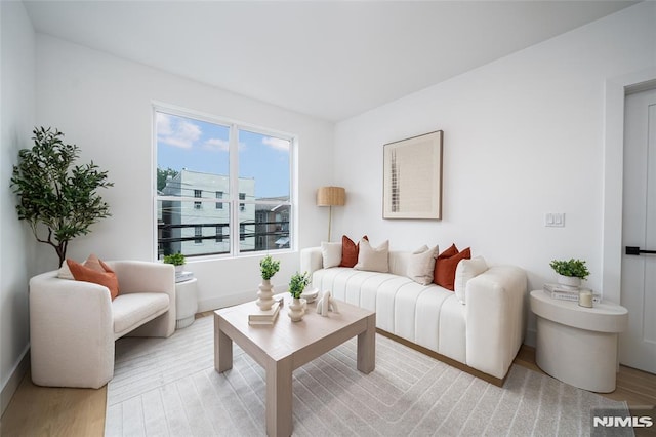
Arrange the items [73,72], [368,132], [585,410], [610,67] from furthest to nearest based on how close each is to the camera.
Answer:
[368,132], [73,72], [610,67], [585,410]

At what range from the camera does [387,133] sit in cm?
348

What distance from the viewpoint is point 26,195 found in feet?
5.93

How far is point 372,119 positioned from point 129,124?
3006 mm

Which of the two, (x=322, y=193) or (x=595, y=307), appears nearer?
(x=595, y=307)

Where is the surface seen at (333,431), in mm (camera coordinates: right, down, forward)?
(31, 1151, 1328)

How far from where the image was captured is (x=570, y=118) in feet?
6.82

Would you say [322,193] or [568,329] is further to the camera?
[322,193]

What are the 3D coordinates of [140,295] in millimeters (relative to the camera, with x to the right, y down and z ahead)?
(-1660, 687, 2178)

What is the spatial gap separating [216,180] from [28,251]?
5.78 feet

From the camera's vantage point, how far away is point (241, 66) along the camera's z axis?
262 cm

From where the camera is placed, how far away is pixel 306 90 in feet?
10.3

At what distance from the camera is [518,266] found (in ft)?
7.66

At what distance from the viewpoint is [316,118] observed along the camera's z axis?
4.07m

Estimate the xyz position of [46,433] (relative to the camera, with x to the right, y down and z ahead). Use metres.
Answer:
(-1.49, 1.14, 1.30)

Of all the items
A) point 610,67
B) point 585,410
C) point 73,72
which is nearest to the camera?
point 585,410

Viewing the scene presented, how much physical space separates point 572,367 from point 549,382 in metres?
0.18

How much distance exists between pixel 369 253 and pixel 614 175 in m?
2.19

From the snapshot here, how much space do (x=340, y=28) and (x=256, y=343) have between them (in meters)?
2.47

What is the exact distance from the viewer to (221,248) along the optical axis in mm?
3271

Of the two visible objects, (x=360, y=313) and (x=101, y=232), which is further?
(x=101, y=232)

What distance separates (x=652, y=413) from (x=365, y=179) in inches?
127

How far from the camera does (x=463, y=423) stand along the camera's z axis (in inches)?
54.7
